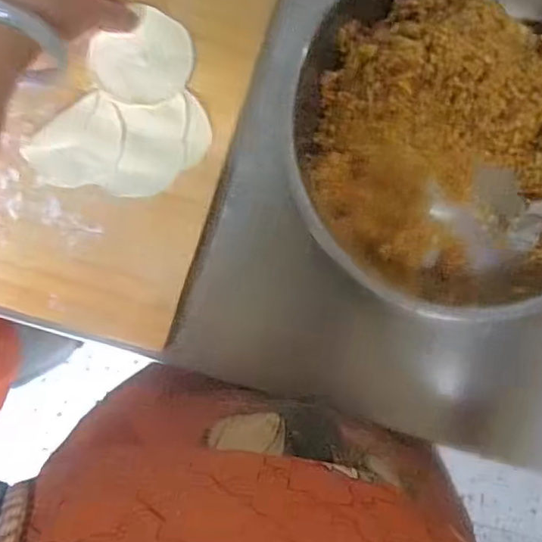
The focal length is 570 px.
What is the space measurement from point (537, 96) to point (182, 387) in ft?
1.280

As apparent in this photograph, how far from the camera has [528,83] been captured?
1.455 ft

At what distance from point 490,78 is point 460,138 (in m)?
0.052

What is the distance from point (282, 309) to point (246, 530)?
1.572ft

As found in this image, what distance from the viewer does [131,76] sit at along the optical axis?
50.2cm

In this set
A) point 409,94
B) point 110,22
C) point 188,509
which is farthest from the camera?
point 110,22

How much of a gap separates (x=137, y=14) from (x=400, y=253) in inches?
11.10

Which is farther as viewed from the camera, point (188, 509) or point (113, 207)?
point (113, 207)

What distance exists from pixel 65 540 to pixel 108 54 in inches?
15.47

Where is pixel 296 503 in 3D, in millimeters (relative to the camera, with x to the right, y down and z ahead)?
(12, 96, 230)

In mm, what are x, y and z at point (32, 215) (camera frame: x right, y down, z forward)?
(-186, -43, 499)

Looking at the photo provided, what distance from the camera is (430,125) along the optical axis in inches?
17.03

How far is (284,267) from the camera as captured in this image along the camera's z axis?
67.0 cm

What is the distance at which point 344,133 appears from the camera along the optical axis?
0.455 m

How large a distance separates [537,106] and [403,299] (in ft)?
0.636

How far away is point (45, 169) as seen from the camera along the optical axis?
1.628 ft

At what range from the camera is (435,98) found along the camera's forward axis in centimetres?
43.9

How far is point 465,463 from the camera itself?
1338mm

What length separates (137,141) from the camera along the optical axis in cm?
49.2

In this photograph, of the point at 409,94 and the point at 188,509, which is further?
the point at 409,94

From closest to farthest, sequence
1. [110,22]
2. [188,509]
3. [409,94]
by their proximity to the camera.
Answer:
[188,509], [409,94], [110,22]

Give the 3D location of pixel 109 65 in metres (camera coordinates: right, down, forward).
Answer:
(-0.123, -0.163, 0.493)
